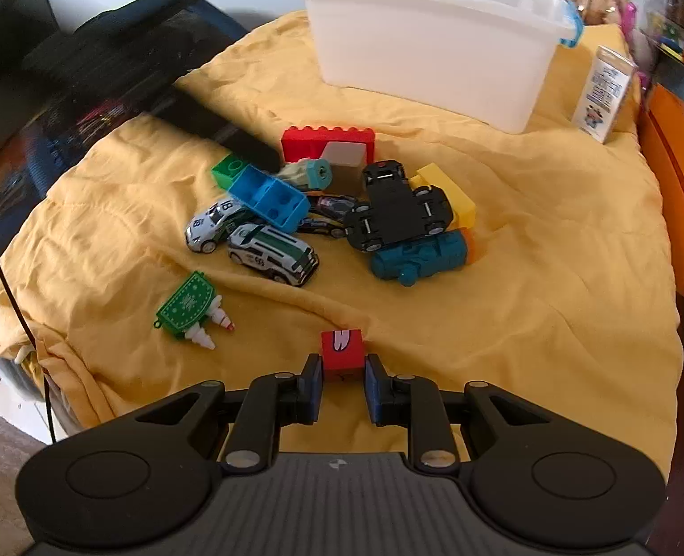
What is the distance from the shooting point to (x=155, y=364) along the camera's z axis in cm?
17.4

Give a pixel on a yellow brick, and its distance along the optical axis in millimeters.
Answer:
(449, 193), 207 millimeters

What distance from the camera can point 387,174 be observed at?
0.220 metres

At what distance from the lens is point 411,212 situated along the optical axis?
0.632ft

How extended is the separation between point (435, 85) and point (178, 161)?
0.840ft

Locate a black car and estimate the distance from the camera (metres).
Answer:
[398, 207], 0.196 metres

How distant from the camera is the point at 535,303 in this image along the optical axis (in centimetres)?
17.9

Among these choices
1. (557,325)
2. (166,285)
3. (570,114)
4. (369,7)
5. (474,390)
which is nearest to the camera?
(474,390)

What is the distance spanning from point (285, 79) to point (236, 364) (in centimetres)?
33.7

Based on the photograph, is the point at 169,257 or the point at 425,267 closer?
the point at 425,267

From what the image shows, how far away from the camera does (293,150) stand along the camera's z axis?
248 mm

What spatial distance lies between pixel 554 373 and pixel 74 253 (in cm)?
37.3

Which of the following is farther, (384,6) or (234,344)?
(384,6)

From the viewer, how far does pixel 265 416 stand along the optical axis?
7.2 cm

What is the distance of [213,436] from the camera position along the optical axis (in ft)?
0.240

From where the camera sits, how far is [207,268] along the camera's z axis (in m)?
0.205

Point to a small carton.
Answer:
(604,96)

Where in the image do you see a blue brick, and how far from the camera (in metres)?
[270,198], 0.195 metres

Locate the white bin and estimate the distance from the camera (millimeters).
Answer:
[436,56], 250 millimeters

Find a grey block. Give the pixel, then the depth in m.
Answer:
(344, 156), 0.224 m

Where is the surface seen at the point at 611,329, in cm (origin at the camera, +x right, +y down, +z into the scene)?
(17.6, 3.2, 16.2)

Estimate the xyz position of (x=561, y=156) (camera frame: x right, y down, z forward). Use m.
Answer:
(0.211, -0.119, 0.255)

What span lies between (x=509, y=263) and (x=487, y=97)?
0.180 meters
